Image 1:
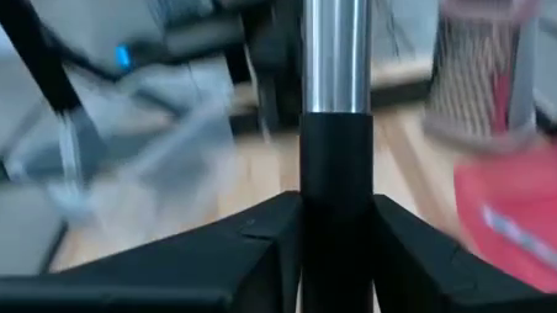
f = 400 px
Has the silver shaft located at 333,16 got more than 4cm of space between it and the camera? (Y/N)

Y

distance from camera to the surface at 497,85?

Approximately 50.3cm

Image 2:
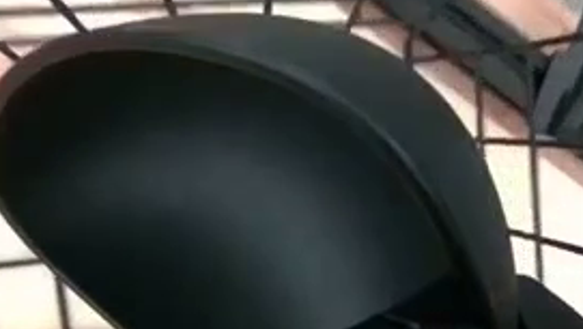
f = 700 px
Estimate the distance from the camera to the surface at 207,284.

Approximately 13.0cm

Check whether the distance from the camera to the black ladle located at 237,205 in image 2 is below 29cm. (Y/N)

Y

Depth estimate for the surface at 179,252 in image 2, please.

Approximately 12.9cm

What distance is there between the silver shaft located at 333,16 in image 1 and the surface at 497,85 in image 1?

Approximately 49.9cm

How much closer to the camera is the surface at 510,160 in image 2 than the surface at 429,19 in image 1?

267.7cm

